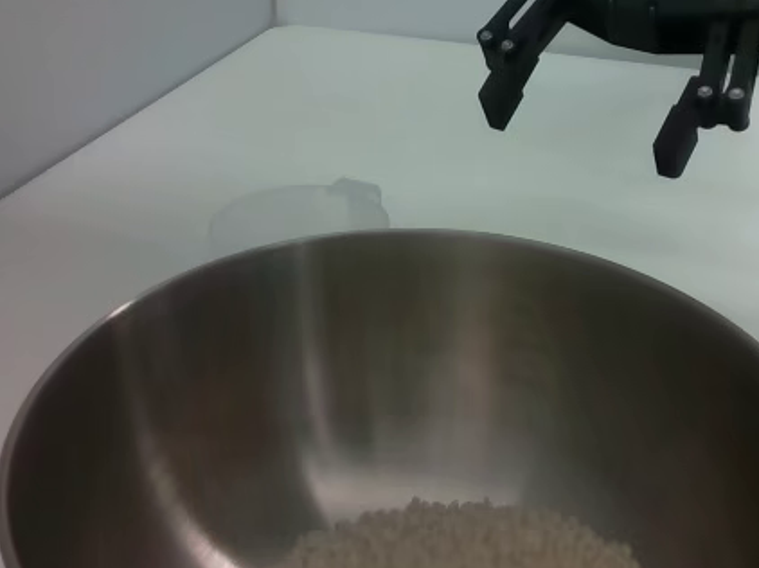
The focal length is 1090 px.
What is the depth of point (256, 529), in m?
0.367
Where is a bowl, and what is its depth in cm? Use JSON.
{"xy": [295, 389], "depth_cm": 38.6}
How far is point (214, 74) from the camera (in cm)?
79.6
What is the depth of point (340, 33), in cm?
88.7
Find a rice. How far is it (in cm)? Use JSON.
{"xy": [423, 543], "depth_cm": 37.1}
